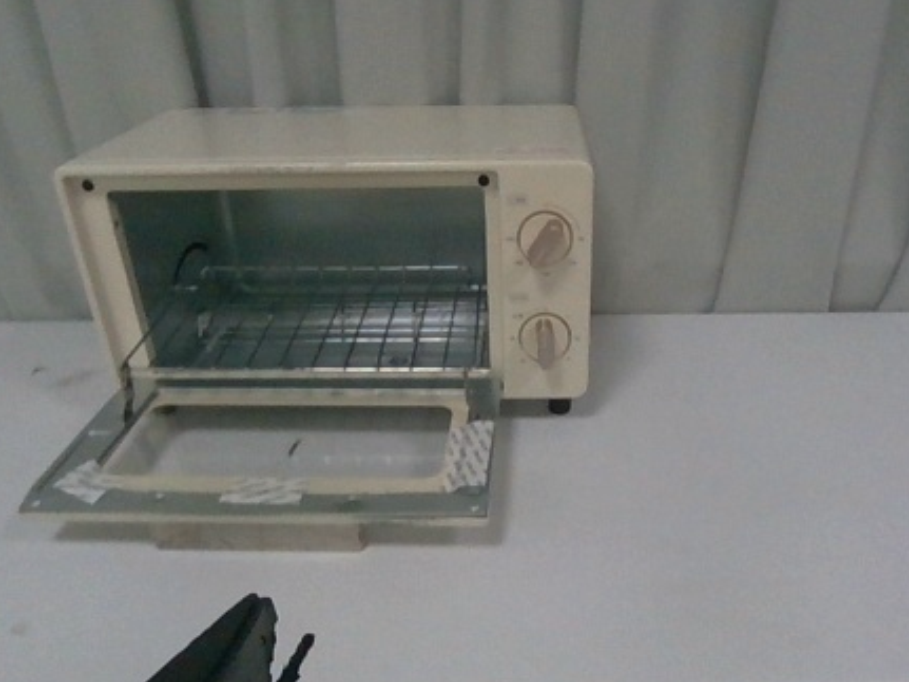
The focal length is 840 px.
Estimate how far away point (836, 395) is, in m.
0.719
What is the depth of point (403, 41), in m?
0.682
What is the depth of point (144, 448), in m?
0.583
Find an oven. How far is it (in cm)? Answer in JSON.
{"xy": [327, 290], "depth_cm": 75.6}
